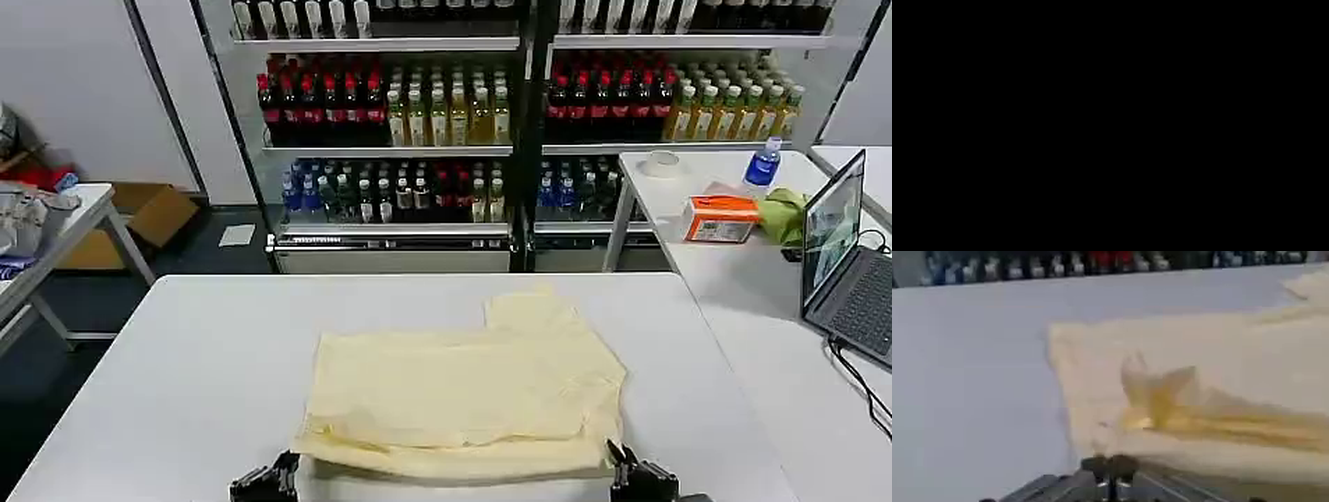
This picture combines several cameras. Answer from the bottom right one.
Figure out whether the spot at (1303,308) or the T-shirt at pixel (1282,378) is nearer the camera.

the T-shirt at pixel (1282,378)

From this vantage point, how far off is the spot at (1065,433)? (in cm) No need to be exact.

31 centimeters

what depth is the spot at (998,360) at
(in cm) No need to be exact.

40 centimeters

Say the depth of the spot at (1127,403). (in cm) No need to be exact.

32 centimeters

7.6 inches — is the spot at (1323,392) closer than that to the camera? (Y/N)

N

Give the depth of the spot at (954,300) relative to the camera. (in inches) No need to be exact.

21 inches

